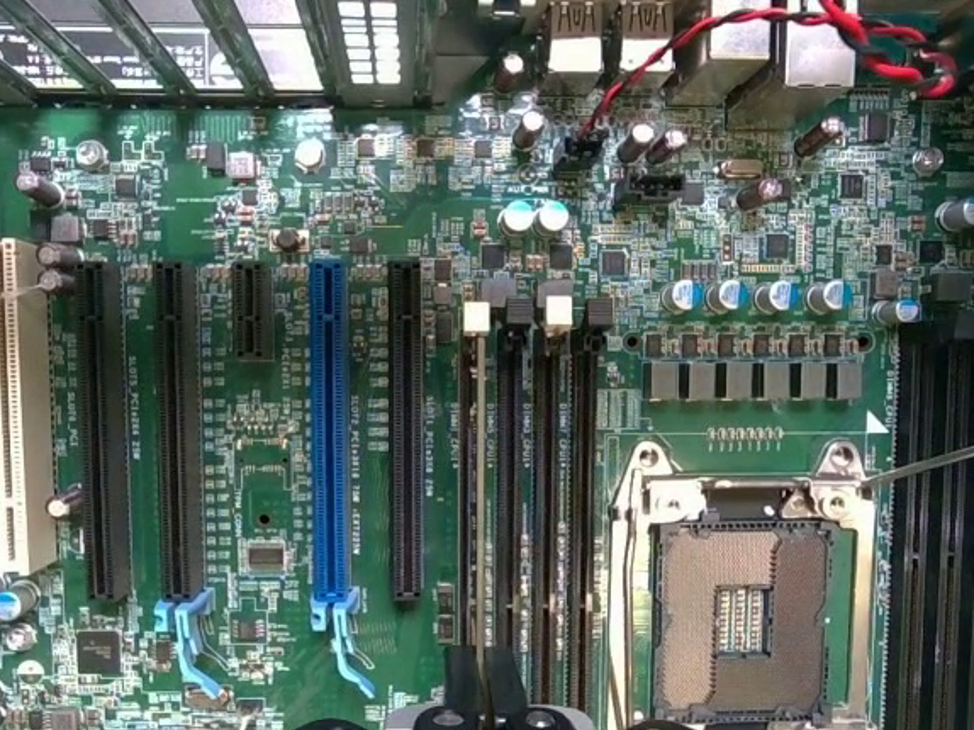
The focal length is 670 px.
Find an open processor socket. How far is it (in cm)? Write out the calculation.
Position in the image: (744, 618)
Edge pixels: (609, 600), (870, 602)
Size in pixels = √((870 - 609)² + (602 - 600)²) = 261 px
True size ≈ 7.7 cm
Depth = focal length × true size / size in pixels = 670 × 7.7 / 261 = 19.8 cm
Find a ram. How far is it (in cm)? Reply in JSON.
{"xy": [475, 511], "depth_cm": 18.6}
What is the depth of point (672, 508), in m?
0.19
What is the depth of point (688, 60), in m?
0.17
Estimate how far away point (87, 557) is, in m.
0.18
